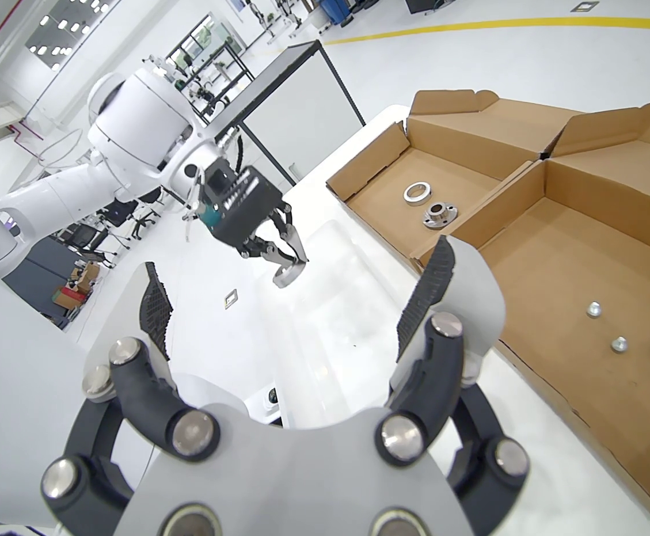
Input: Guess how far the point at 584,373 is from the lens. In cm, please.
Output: 28.6 centimetres
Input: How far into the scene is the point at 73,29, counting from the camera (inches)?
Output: 141.9 inches
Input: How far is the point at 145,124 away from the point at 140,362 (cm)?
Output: 28.8 centimetres
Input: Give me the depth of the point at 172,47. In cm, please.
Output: 421.3 centimetres
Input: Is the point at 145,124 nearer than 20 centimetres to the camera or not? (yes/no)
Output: no
